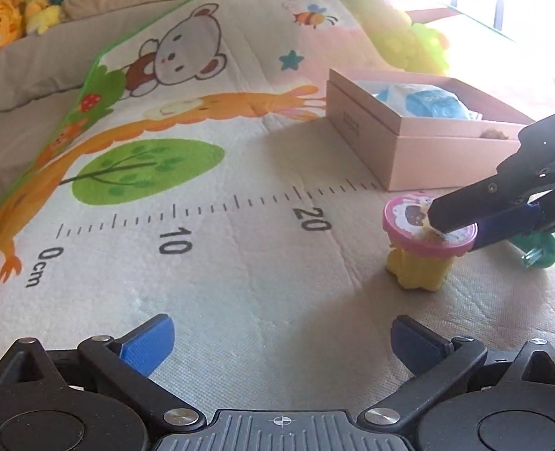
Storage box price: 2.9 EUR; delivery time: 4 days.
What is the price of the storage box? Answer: 2.9 EUR
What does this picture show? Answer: A gripper with blue-tipped fingers is over a pale mat printed with cartoons and a ruler, with a small pink-topped yellow object and a pink box on the right.
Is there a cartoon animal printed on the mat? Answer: Yes, there is.
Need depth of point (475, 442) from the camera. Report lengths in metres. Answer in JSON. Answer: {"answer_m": 0.044}
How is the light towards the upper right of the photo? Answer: Very bright and washed out
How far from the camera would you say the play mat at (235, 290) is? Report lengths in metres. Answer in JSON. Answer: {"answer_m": 0.194}
